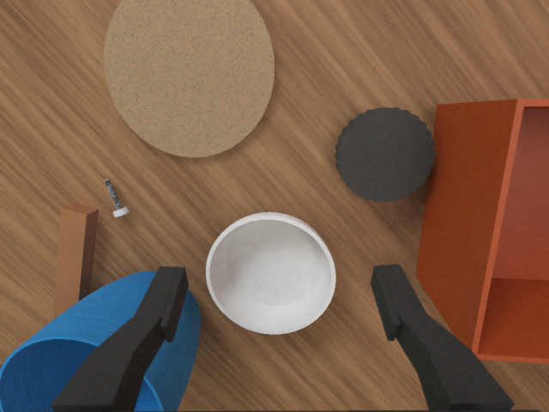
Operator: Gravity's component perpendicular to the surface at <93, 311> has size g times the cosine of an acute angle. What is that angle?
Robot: approx. 89°
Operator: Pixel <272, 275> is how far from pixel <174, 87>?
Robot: approx. 13.5 centimeters
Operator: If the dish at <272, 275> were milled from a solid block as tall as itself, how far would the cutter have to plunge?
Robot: approx. 2.0 centimeters
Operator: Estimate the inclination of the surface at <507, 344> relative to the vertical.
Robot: approx. 0°
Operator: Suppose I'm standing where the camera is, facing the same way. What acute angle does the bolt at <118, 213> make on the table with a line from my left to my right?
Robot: approx. 72°
